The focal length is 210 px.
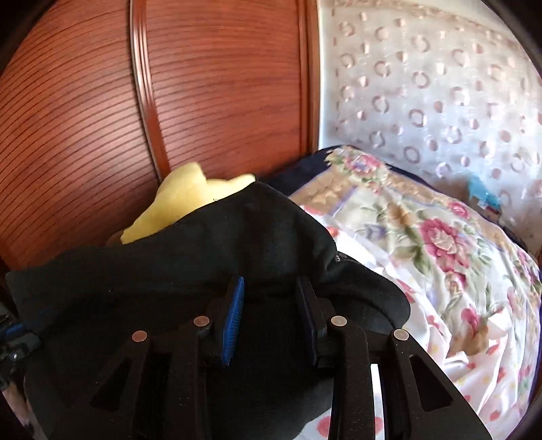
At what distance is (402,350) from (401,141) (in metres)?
1.67

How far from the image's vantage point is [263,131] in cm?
77.8

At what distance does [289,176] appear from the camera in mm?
817

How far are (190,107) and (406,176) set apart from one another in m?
1.07

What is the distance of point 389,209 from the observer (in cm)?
72.9

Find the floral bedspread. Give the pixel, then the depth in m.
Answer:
[440,257], 0.545 m

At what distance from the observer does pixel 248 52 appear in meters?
0.53

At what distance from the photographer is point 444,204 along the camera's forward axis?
749mm

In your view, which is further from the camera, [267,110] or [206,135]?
[267,110]

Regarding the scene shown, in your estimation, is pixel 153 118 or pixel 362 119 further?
pixel 362 119

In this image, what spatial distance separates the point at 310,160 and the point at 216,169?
43.9cm

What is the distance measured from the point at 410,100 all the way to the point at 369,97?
13.16 inches

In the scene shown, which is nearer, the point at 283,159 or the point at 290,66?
the point at 290,66

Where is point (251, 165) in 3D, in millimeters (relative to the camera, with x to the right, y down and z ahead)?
(-73, -266, 830)

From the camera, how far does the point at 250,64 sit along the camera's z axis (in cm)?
56.3

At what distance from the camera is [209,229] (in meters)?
0.17

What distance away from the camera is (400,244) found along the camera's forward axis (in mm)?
596

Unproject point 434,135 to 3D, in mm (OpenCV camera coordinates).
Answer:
(1146, -665, 1022)
